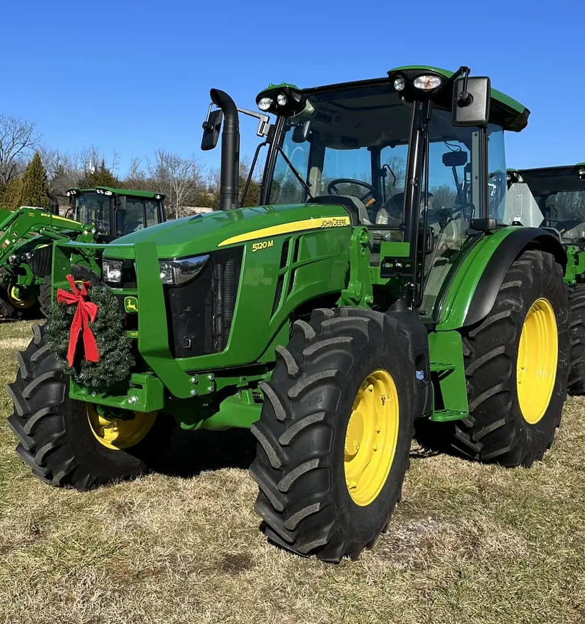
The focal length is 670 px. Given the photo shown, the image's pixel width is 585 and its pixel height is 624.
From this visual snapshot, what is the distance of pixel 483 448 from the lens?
14.3 ft

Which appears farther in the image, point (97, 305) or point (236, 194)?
point (236, 194)

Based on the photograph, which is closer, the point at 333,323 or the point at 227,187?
the point at 333,323

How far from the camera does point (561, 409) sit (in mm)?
4859

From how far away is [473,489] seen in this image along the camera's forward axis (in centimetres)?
410

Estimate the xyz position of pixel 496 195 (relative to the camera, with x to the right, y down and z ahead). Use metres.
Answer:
(1.52, -0.87, 4.96)

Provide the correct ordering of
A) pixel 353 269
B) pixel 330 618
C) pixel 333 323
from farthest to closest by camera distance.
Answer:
pixel 353 269, pixel 333 323, pixel 330 618

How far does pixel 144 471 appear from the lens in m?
4.26

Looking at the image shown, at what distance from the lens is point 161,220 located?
44.3 ft

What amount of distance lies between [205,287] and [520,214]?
17.7ft

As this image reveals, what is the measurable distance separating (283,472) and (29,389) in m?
1.61

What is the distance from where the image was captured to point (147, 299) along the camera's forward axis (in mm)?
2969

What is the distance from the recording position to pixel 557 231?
25.1 feet

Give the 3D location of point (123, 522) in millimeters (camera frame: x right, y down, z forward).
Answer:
(-897, 1119, 3555)

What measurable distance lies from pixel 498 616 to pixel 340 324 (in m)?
1.44

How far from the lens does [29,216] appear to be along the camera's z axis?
11539mm

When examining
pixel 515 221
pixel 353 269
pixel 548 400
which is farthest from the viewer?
pixel 515 221

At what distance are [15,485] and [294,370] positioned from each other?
2152mm

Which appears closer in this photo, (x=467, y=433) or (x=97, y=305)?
(x=97, y=305)

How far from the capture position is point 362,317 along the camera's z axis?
3.35 meters

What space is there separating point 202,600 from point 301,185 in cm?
267

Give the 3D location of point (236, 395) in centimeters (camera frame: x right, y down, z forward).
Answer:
(-30, 44, 354)

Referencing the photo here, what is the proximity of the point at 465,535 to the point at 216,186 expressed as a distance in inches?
1809
